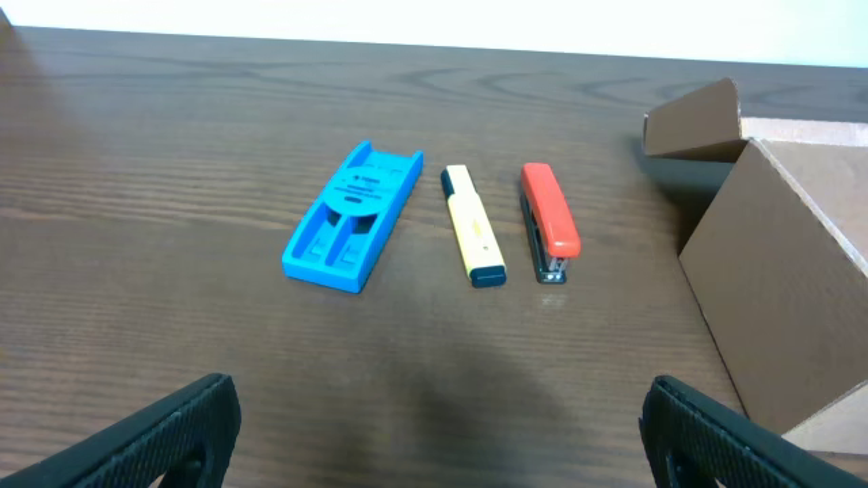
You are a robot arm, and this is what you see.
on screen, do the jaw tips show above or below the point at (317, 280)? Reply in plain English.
In the picture, the jaw tips are below the point at (317, 280).
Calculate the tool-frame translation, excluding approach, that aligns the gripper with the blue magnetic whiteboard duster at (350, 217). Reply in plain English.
The alignment correction needed for the blue magnetic whiteboard duster at (350, 217) in gripper coordinates is 5.8 centimetres to the left and 4.2 centimetres down.
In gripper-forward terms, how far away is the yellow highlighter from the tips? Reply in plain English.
For the fingertips to be even with the yellow highlighter, the arm must advance 20.6 centimetres.
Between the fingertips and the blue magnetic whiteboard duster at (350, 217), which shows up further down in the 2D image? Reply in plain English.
In the 2D image, the fingertips appear further down.
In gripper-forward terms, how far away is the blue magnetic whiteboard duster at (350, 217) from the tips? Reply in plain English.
For the fingertips to be even with the blue magnetic whiteboard duster at (350, 217), the arm must advance 20.4 centimetres.
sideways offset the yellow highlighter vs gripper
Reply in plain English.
With respect to the gripper tips, the lateral displacement of the yellow highlighter is 2.6 centimetres to the right.
